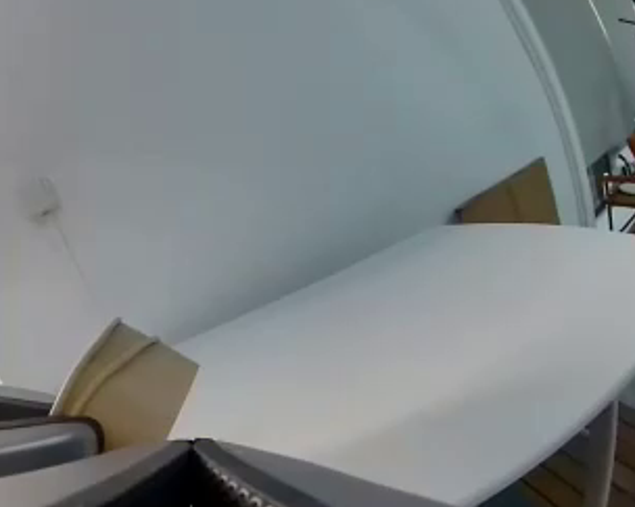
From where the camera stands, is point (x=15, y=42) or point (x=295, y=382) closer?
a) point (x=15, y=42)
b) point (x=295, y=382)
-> b
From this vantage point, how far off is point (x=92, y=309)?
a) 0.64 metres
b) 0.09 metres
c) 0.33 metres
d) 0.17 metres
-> a
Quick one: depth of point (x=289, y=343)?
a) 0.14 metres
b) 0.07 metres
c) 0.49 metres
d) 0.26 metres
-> c
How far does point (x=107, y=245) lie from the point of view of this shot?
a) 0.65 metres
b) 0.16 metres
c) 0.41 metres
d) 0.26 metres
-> a
